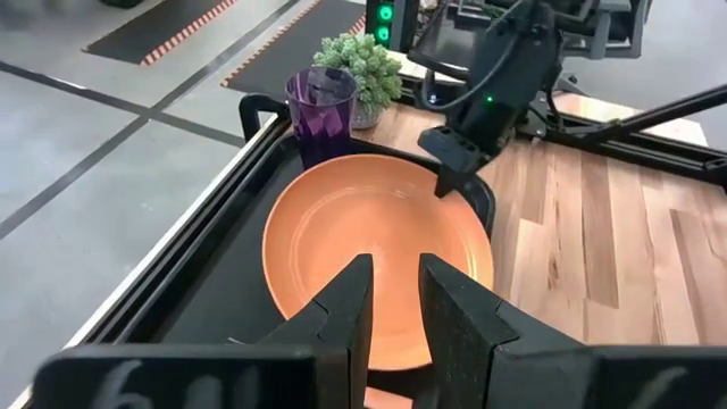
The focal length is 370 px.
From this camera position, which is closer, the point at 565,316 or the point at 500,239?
the point at 565,316

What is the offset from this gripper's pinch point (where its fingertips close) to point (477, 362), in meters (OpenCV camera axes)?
(0.010, 0.008, -0.045)

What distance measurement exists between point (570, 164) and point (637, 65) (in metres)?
2.277

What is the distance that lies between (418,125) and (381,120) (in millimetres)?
70

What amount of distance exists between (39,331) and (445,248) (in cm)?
145.6

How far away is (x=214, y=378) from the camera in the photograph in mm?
36

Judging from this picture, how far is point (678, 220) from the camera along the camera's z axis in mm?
562

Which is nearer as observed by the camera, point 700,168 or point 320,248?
point 320,248

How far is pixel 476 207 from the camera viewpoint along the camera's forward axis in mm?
554

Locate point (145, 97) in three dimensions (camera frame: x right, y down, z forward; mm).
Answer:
(-1255, -632, 2079)

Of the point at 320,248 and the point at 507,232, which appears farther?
the point at 507,232

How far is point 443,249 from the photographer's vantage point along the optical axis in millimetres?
469

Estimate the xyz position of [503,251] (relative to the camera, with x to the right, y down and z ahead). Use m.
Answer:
(0.191, 0.061, 0.509)

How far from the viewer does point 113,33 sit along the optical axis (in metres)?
2.560

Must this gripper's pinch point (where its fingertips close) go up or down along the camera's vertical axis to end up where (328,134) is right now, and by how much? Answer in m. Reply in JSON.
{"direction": "up", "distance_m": 0.113}

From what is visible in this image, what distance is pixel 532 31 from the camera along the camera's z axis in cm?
28.1

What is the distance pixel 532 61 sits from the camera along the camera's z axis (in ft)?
0.955

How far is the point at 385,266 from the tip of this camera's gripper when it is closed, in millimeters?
362

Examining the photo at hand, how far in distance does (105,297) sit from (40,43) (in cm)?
217.1

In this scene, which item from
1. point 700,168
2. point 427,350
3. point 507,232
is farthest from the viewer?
point 700,168

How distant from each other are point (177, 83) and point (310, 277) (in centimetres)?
221.1

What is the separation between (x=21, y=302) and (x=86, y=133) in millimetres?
935

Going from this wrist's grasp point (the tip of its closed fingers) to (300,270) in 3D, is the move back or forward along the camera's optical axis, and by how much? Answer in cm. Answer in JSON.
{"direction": "forward", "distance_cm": 34.0}

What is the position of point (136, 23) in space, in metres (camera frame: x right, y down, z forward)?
(-1.692, -1.363, 2.684)

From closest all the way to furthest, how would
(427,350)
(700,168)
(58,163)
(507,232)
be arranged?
(427,350) → (507,232) → (700,168) → (58,163)

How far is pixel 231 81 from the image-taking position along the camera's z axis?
2.240m

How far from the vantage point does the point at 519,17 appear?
280 millimetres
